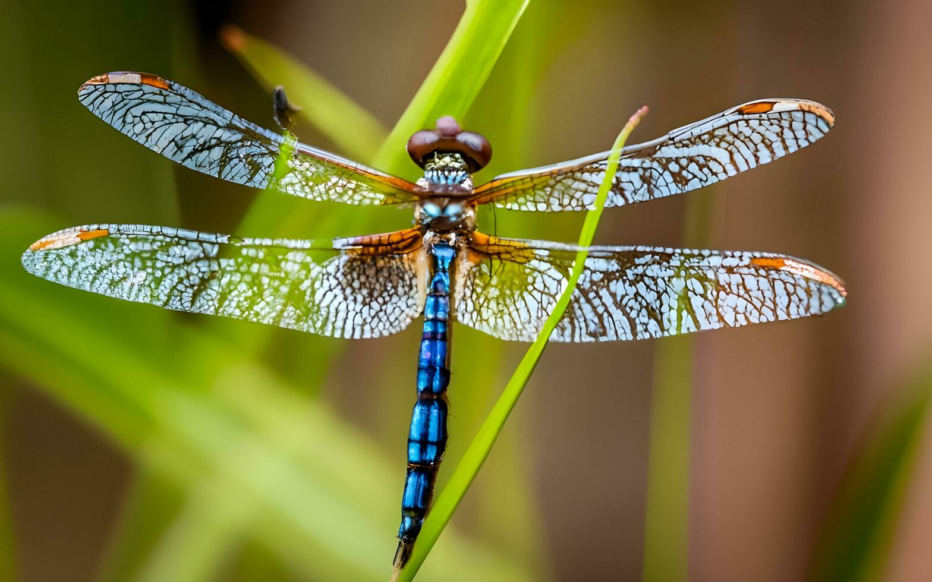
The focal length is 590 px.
Depth order question: does the spot at (34, 471) come after the green grass blade seen at (516, 383) going away from the camera? True or false? -> true
Depth estimate for the dragonfly seen at (436, 245), please. Answer in a sentence. -> The distance from the camera to the dragonfly seen at (436, 245) is 5.1 centimeters.
In this photo, does the spot at (651, 75) lie less than 3.3 centimeters from the point the shot was taken from? True or false? -> false
Camera-to-spot at (887, 54) range? Answer in a sentence. -> The range from the camera to the spot at (887, 54) is 6.4 centimeters.
What distance is the spot at (113, 18) from the camera at? Answer in a sentence. -> The depth of the spot at (113, 18) is 6.9 centimeters.
In three-dimensional space, how far apart are the dragonfly seen at (436, 245) and the green grass blade seen at (516, 383)? Answer in a sentence. -> The Euclidean distance from the dragonfly seen at (436, 245) to the green grass blade seen at (516, 383) measures 1.8 centimeters.
If you stretched a string from the spot at (34, 471) straight to the spot at (887, 54), how long would it be? Answer in a sentence. -> Going straight from the spot at (34, 471) to the spot at (887, 54) covers 10.6 centimeters.
